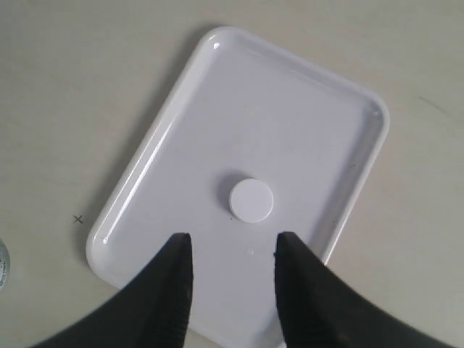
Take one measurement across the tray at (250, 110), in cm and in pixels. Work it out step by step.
Physical size ≈ 19.7 cm
Opposite edges: (146, 135), (335, 240)
Size in the image = √((335 − 146)² + (240 − 135)²) = 216 px
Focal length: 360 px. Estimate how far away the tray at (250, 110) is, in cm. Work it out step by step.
Distance = focal length × physical size ÷ size in the image = 360 × 19.7 ÷ 216 = 32.8 cm
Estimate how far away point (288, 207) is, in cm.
32.8
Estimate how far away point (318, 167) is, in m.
0.334
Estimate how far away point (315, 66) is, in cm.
34.7
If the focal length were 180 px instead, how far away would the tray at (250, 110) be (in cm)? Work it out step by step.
Distance = focal length × physical size ÷ size in the image = 180 × 19.7 ÷ 216 = 16.4 cm
